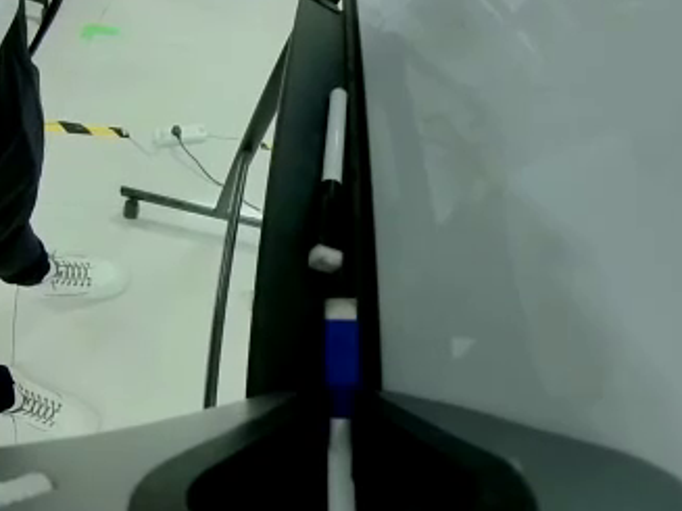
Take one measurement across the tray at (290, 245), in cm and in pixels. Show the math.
Actual span ≈ 2.5 cm
Opposite edges: (265, 192), (319, 198)
Span in pixels = √((319 − 265)² + (198 − 192)²) = 54 px
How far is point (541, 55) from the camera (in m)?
0.079
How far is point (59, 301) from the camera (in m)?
0.714
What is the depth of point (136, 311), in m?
0.805
